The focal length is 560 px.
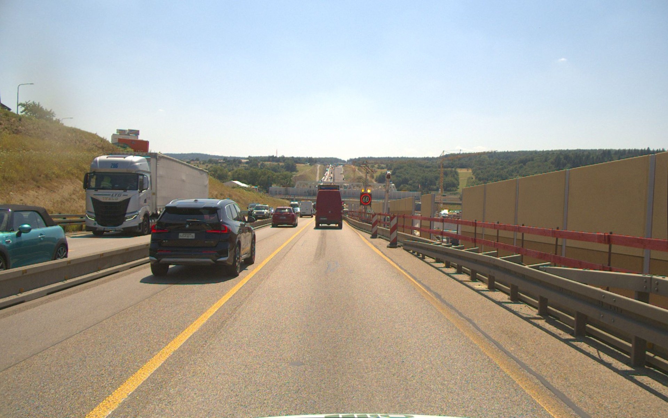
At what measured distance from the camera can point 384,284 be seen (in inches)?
441

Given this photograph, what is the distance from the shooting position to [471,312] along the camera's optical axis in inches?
326

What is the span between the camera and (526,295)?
945 centimetres

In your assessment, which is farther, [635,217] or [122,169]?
[122,169]

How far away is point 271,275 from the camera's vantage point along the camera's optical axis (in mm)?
12381

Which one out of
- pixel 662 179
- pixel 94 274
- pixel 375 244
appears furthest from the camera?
pixel 375 244

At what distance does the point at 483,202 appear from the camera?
29459 millimetres

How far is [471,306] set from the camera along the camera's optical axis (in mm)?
8795

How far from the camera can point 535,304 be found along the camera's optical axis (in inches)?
358

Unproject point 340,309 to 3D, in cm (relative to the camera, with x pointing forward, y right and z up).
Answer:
(831, 1, -146)

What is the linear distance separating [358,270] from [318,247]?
7.15 m

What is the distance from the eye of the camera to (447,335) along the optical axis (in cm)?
681

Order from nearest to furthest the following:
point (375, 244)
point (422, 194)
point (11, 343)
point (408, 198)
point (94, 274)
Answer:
1. point (11, 343)
2. point (94, 274)
3. point (375, 244)
4. point (422, 194)
5. point (408, 198)

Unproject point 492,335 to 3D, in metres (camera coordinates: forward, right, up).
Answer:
(6.79, 1.85, -1.50)

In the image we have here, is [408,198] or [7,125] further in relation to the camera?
[7,125]

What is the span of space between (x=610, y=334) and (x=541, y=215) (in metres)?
15.5

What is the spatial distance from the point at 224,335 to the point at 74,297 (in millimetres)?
3857

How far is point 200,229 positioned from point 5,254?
11.3 feet

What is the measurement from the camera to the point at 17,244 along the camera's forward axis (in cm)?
1046

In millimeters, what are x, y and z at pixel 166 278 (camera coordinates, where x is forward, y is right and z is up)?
(11749, -3618, -1443)

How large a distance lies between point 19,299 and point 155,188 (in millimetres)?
21753

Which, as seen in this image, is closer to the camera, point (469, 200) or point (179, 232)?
point (179, 232)

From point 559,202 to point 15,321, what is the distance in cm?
1734
